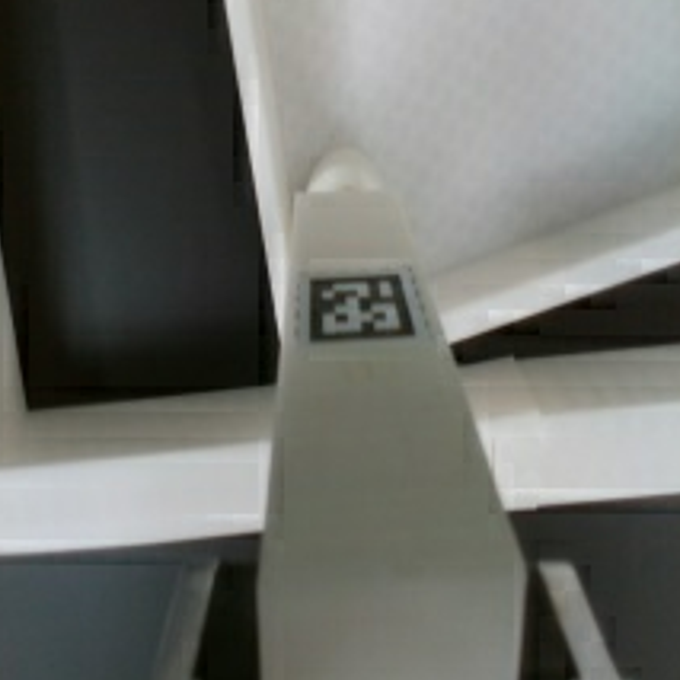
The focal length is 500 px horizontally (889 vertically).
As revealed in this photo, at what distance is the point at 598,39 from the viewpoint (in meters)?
0.181

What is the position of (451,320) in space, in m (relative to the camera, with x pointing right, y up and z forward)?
(0.043, 0.004, 0.196)

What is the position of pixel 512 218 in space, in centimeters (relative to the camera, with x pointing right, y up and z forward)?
(6.6, 2.6, 19.4)

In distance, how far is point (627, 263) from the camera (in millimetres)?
196

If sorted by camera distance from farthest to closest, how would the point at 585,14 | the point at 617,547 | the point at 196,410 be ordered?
the point at 617,547, the point at 196,410, the point at 585,14

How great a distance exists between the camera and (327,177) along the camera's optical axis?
0.612 feet

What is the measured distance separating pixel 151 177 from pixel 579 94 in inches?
6.39

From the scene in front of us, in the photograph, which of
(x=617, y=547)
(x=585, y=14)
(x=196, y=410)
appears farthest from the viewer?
(x=617, y=547)

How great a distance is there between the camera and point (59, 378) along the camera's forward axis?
0.701 feet

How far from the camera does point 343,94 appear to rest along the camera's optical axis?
0.187 meters

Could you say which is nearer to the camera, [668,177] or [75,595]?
[668,177]

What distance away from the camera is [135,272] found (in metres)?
0.204

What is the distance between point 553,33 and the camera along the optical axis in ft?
0.595

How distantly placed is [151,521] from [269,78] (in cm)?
10.3

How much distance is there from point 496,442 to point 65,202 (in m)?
0.173

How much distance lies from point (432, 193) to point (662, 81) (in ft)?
0.280

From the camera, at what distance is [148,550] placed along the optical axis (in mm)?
230

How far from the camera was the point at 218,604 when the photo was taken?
3.41 inches

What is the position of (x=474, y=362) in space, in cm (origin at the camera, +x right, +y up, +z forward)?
(5.5, -0.5, 20.5)

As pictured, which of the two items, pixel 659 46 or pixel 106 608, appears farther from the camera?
pixel 106 608

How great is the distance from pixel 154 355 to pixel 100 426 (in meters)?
0.025

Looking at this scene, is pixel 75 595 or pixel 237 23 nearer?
pixel 237 23

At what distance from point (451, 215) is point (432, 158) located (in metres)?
0.015
